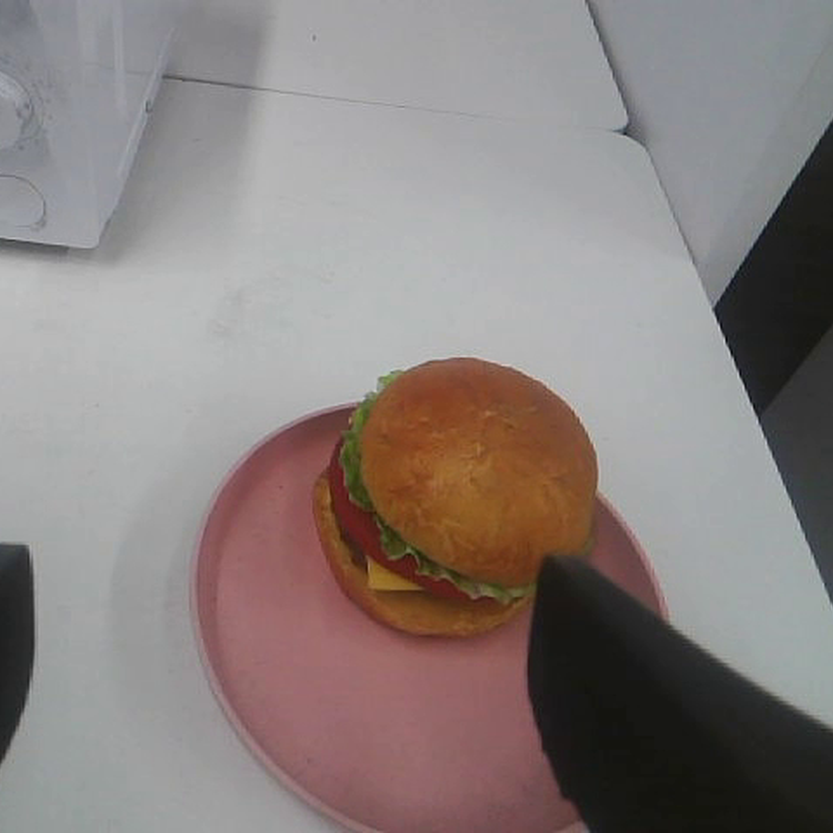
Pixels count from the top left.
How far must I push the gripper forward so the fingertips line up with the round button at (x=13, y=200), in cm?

approx. 40 centimetres

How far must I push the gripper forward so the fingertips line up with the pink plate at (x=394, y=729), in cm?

approx. 16 centimetres

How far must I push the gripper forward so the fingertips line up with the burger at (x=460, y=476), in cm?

approx. 18 centimetres

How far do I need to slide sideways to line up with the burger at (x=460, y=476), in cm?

6 centimetres to the right

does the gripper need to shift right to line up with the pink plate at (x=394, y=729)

yes

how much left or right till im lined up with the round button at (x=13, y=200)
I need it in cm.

15 centimetres to the left

